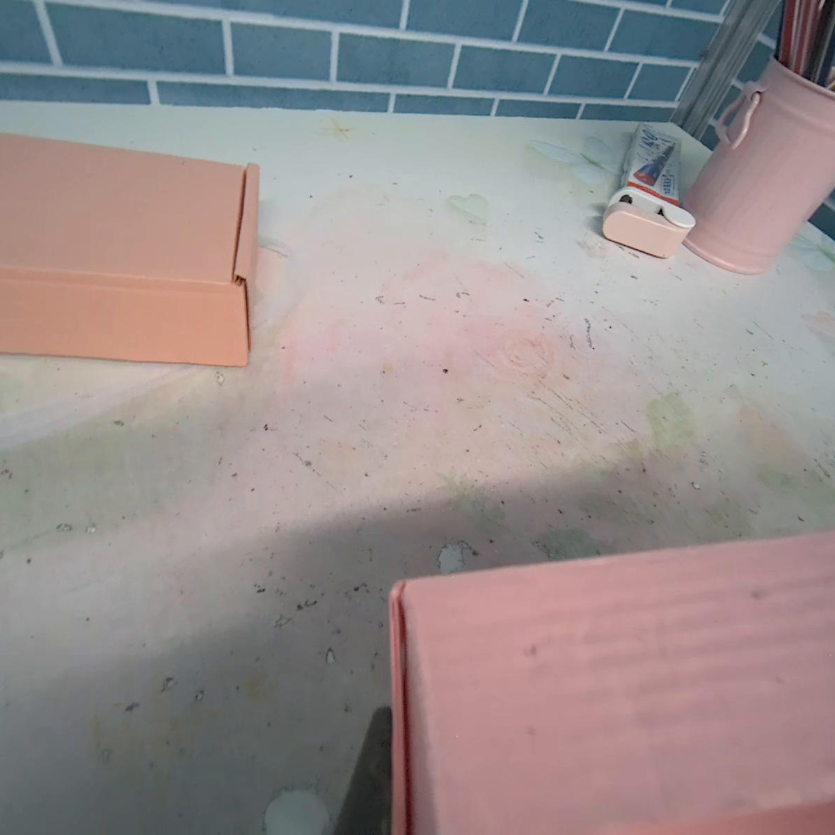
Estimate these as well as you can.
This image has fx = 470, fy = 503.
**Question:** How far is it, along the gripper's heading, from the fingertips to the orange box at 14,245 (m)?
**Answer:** 0.153 m

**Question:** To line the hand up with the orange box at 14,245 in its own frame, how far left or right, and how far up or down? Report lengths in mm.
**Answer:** 161 mm to the left, 74 mm up

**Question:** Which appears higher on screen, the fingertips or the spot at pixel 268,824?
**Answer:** the fingertips

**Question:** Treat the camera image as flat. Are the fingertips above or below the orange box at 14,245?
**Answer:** below

